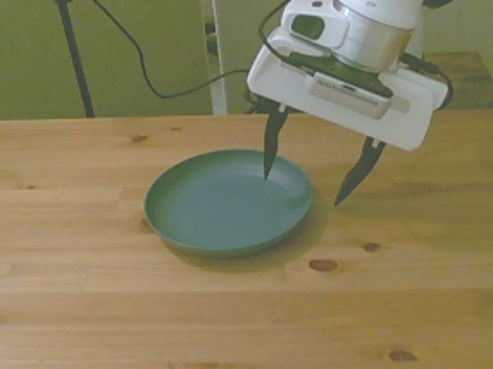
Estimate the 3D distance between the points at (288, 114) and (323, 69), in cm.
6.6
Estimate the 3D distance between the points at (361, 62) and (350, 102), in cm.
5.8
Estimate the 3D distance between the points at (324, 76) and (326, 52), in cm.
2.8
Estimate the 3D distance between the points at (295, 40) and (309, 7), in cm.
3.6
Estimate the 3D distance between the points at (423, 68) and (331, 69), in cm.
9.4
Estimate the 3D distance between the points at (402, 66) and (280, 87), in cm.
13.0
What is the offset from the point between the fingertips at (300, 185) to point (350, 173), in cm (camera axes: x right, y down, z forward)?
5.6, -1.4, -2.8
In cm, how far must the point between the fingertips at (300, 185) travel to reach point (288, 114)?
9.4
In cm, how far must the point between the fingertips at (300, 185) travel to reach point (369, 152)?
9.4
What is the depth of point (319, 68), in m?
0.694
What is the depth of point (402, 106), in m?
0.700
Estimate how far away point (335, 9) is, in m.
0.659
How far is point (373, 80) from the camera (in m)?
0.688
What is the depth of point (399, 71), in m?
0.691
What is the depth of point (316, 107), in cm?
71.1
